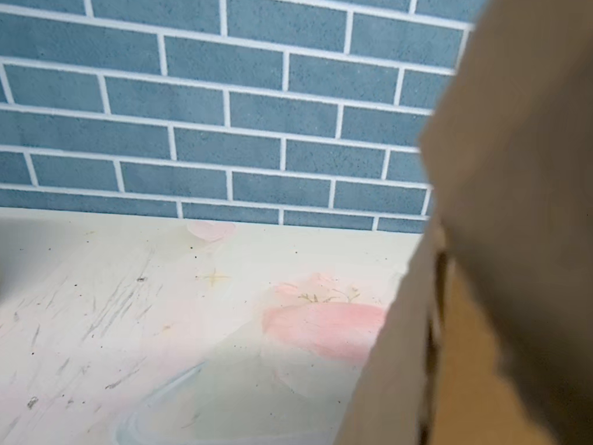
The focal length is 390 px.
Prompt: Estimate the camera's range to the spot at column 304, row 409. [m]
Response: 0.248

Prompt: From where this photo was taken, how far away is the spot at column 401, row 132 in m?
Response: 0.483

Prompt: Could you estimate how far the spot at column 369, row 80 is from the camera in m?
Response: 0.462

